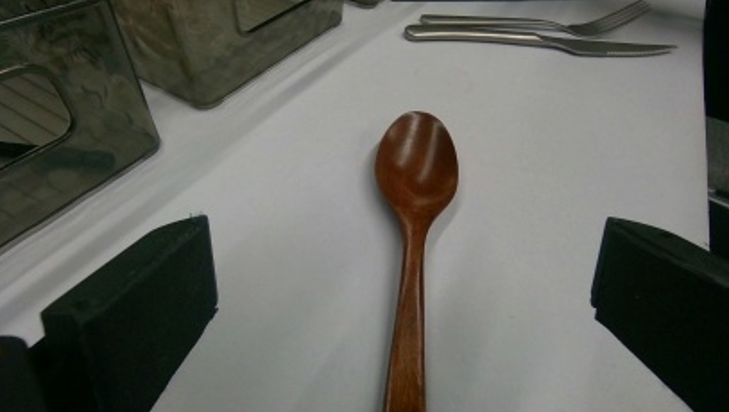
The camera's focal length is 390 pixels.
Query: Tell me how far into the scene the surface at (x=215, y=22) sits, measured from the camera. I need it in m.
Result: 0.202 m.
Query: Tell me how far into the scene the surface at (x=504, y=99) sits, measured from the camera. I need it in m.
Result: 0.259 m.
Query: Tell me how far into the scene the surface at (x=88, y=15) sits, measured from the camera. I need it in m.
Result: 0.148 m.
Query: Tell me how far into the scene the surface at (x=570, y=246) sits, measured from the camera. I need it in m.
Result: 0.185 m.
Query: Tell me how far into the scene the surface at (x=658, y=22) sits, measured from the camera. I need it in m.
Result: 0.358 m.
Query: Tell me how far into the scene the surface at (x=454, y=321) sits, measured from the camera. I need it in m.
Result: 0.156 m.
